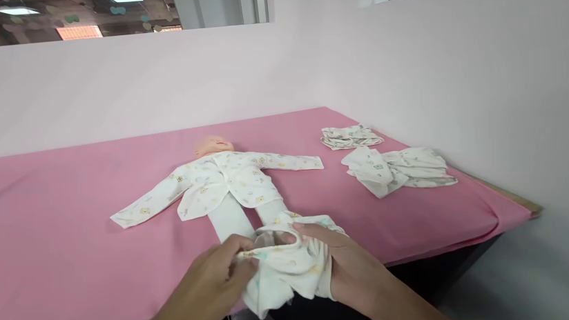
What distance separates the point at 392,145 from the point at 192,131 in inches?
27.12

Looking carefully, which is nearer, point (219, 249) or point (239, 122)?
point (219, 249)

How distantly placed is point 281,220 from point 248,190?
117 millimetres

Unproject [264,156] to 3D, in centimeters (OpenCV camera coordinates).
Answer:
(-5.4, -1.2, 57.0)

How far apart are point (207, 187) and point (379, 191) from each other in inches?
14.73

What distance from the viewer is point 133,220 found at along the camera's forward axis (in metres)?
0.46

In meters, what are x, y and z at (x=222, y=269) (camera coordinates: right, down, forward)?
(-0.071, 0.159, 0.266)

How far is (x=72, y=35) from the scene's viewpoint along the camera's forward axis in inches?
230.99

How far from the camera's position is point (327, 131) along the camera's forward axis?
2.396 feet

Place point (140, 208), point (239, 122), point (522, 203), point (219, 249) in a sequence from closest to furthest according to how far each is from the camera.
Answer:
point (219, 249), point (140, 208), point (522, 203), point (239, 122)

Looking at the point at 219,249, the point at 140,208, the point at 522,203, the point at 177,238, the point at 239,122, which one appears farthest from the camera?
the point at 239,122

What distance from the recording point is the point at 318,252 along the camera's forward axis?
300mm

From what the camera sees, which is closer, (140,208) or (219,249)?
(219,249)

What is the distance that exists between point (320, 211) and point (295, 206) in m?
0.05

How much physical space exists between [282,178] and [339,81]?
2.306 feet

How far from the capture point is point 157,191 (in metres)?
0.49

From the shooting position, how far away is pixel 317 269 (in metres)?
0.29

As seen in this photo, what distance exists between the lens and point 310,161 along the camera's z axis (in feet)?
2.04

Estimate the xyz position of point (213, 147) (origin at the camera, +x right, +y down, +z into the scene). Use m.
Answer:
(-0.189, -0.045, 0.566)

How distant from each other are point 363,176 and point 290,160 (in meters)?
0.18

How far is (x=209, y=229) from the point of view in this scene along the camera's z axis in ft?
1.44

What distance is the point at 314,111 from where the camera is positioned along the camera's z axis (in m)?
0.99
